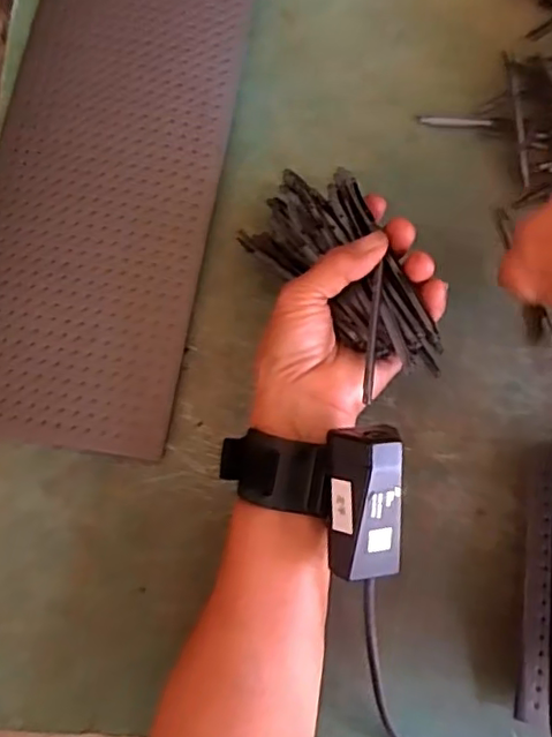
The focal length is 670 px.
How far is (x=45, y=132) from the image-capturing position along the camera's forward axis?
421mm

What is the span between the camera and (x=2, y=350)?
1.285ft

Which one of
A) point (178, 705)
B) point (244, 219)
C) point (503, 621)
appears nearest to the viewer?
point (178, 705)

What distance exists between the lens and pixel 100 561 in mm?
386

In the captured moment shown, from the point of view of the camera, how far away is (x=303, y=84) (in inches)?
17.43

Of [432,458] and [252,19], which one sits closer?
[432,458]

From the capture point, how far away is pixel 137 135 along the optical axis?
41.9 cm

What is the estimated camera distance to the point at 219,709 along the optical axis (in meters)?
0.318

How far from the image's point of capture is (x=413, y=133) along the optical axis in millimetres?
447

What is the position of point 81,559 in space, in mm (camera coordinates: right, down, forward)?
(-111, 108, 385)

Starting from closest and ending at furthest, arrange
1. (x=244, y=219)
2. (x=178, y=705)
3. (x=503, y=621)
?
(x=178, y=705), (x=503, y=621), (x=244, y=219)

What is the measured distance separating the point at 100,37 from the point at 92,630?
1.206 ft

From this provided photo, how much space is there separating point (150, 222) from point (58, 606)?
0.751 feet

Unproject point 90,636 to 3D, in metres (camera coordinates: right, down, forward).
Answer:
(-0.104, 0.148, 0.378)

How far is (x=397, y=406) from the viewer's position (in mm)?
400

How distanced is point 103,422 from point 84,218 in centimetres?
12.5

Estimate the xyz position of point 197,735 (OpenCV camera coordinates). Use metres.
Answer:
(-0.037, 0.169, 0.316)

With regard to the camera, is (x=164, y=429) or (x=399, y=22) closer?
(x=164, y=429)

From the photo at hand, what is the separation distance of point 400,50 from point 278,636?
37.8cm

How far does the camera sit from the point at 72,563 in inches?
15.16

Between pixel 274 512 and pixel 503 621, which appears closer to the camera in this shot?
pixel 274 512

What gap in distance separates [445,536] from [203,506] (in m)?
0.139

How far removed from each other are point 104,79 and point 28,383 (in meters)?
0.201
